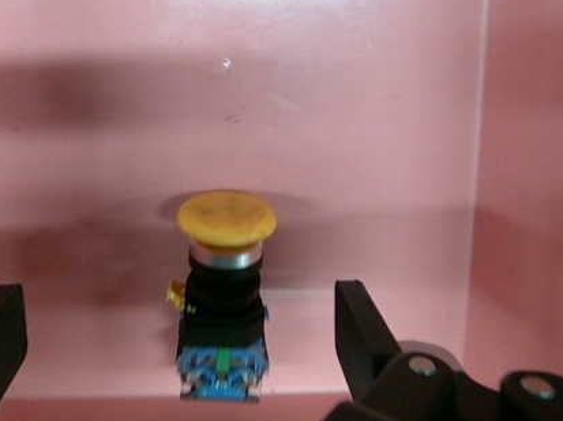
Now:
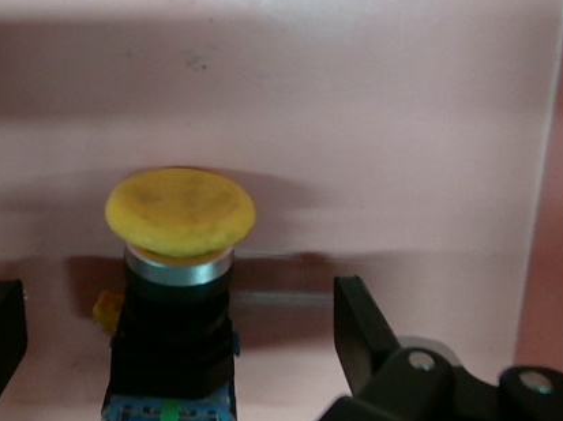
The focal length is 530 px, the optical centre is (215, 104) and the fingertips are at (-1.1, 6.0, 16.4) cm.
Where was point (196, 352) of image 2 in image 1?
[239, 316]
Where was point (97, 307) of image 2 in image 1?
[169, 289]
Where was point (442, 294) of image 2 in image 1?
[411, 278]
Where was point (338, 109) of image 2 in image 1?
[328, 136]
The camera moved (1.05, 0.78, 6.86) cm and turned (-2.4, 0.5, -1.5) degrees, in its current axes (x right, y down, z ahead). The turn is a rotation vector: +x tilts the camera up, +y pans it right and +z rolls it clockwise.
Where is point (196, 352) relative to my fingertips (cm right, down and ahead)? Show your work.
Match in image 1: (239, 316)
Lens distortion: small
Without the rotation = (239, 316) rotated by (2.4, -0.5, 1.5) degrees = (229, 291)
Shift in y = 291 − 352 = -61 px
Pixels from centre = 291 − 104 = 187 px
Depth = (focal length × move down − pixels from centre × move ahead) ÷ shift = (530 × 0.78 − 187 × 6.86) ÷ (-61) = (413.4 − 1282.82) ÷ (-61) = -869.42 ÷ (-61) = 14.3 cm
Right of the camera = (x − centre x) × depth ÷ focal length = (196 − 215) × 14.3 ÷ 530 = -0.5 cm
Down from the camera = (y − centre y) × depth ÷ focal length = (352 − 104) × 14.3 ÷ 530 = 6.7 cm
Offset = (right, down, depth) − fingertips = (-0.5, 6.7, 14.3) − (-1.1, 6.0, 16.4) = (0.6, 0.7, -2.1) cm
Is that point where the fingertips would close? yes
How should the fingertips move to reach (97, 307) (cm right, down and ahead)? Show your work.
Match in image 1: (169, 289)
Lens distortion: small
Without the rotation = (169, 289) rotated by (2.4, -0.5, 1.5) degrees = (161, 263)
Shift in x = 161 − 97 = 64 px
Pixels from centre = 161 − 215 = -54 px
Depth = (focal length × move right − pixels from centre × move ahead) ÷ shift = (530 × 1.05 − (-54) × 6.86) ÷ 64 = (556.5 − (-370.44)) ÷ 64 = 926.94 ÷ 64 = 14.5 cm
Right of the camera = (x − centre x) × depth ÷ focal length = (97 − 215) × 14.5 ÷ 530 = -3.2 cm
Down from the camera = (y − centre y) × depth ÷ focal length = (307 − 104) × 14.5 ÷ 530 = 5.6 cm
Offset = (right, down, depth) − fingertips = (-3.2, 5.6, 14.5) − (-1.1, 6.0, 16.4) = (-2.1, -0.4, -1.9) cm
Is that point where the fingertips would close? maybe
